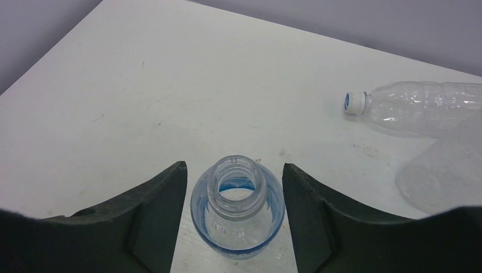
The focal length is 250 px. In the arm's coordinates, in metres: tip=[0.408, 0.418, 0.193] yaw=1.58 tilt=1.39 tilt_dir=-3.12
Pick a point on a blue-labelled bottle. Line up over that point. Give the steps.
Blue-labelled bottle: at (237, 210)
Going straight down, the gripper lands at: (243, 222)
Offset right in the image ≈ 0.002 m
Offset up in the image ≈ -0.024 m (measured parallel to the ground, though from here the point appears above the landing spot)
Image right, in the arm's axes = (cos(yaw), sin(yaw)) = (cos(1.58), sin(1.58)) = (-0.009, 1.000)
Image up, in the arm's axes = (-sin(yaw), cos(yaw)) = (-1.000, -0.009)
Move = offset right × image right + offset up × image up = 0.002 × (-0.009, 1.000) + (-0.024) × (-1.000, -0.009) = (0.024, 0.002) m
New position = tip + move = (0.408, 0.418) + (0.024, 0.002) = (0.432, 0.420) m
Length of the move = √(0.024² + 0.002²) = 0.024 m
Lined up to begin with (within 0.02 m)? 0.024 ≥ 0.02, so no
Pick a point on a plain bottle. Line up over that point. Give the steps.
Plain bottle: at (421, 108)
Going straight down, the gripper lands at: (243, 222)
Offset right in the image ≈ 0.251 m
Offset up in the image ≈ 0.146 m
Image right, in the arm's axes = (cos(yaw), sin(yaw)) = (cos(1.58), sin(1.58)) = (-0.009, 1.000)
Image up, in the arm's axes = (-sin(yaw), cos(yaw)) = (-1.000, -0.009)
Move = offset right × image right + offset up × image up = 0.251 × (-0.009, 1.000) + 0.146 × (-1.000, -0.009) = (-0.148, 0.250) m
New position = tip + move = (0.408, 0.418) + (-0.148, 0.250) = (0.260, 0.668) m
Length of the move = √((-0.148)² + 0.250²) = 0.291 m
Lined up to begin with (within 0.02 m)? 0.291 ≥ 0.02, so no
